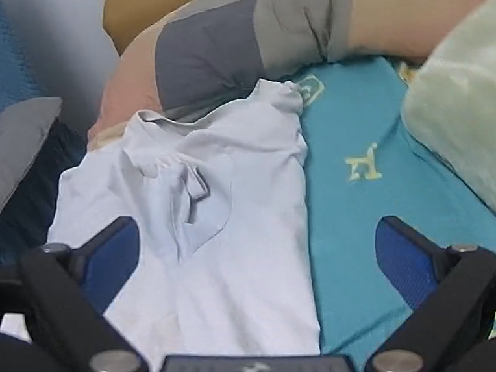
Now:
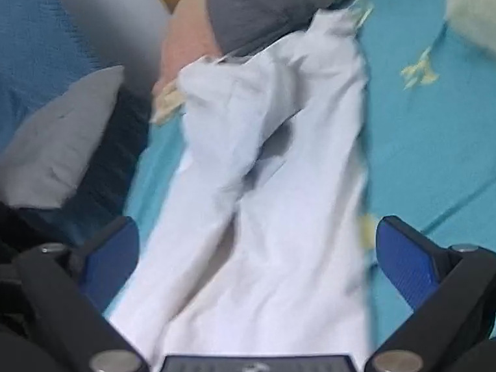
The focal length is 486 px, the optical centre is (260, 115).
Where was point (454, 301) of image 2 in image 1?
on the gripper
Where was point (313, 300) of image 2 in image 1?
out of view
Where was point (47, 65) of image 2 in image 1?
out of view
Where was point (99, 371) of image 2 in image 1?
on the gripper
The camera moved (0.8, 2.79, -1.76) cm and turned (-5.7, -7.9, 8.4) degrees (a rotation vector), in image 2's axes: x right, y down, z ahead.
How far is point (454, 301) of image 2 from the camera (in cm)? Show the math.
In image 1: it moves with the camera, so can't triangulate
Depth ~ 7.1 cm
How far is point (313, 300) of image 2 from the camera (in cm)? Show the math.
In image 1: out of view, so can't triangulate
Depth ~ 32.2 cm
